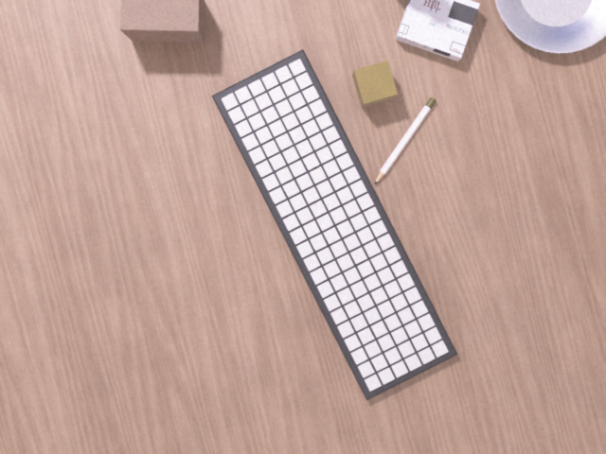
Measured from the camera, the pencil at x=405, y=138 is 1198 mm away.
The camera is separated from the keyboard at x=334, y=224 by 1194 mm.
In camera coordinates, the box at x=438, y=26 has a depth of 1175 mm.
The distance between the camera and the block at x=374, y=83 comes out to 1161 mm.
As the crow flies, the box at x=438, y=26 to the pencil at x=405, y=138 is 145 mm.
From the lens, point x=420, y=10 is about 1175 mm away.
The camera is separated from point x=187, y=0 by 1127 mm.
